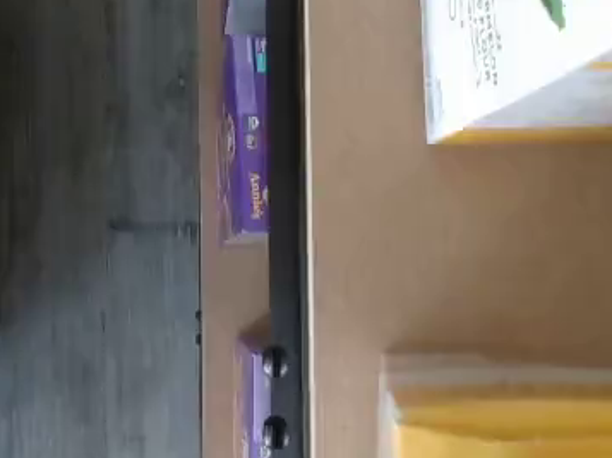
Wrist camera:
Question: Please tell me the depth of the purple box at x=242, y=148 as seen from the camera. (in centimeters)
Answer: around 72.8 cm

